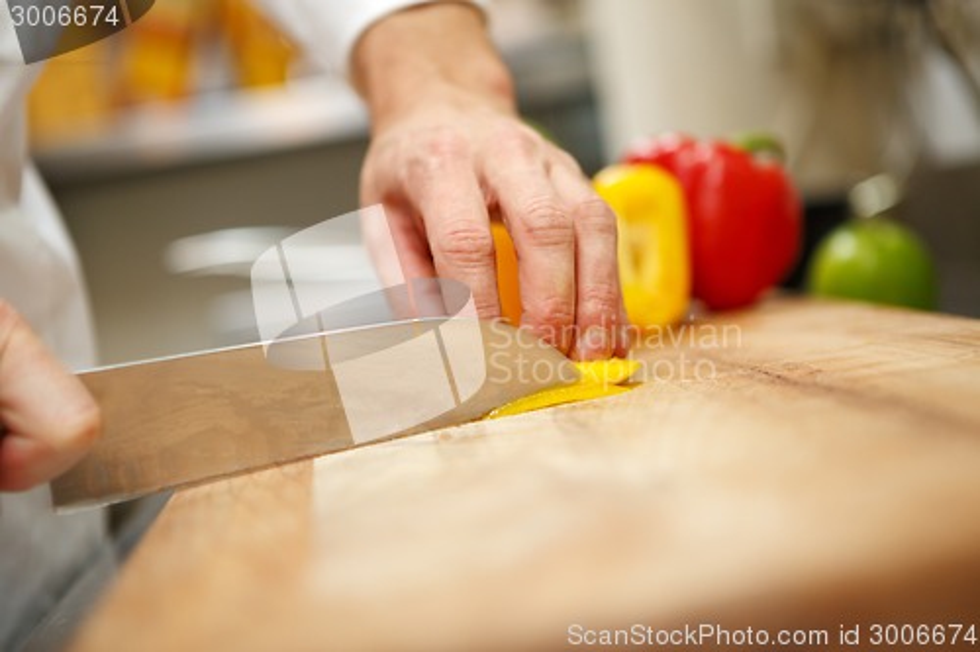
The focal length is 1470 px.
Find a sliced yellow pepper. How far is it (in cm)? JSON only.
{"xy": [649, 241], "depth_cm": 73.1}
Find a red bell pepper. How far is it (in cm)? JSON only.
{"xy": [732, 214], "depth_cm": 77.8}
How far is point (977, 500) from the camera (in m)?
0.391
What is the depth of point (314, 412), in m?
0.509
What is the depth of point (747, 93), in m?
1.109
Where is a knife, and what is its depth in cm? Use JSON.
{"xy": [298, 402], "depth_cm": 50.6}
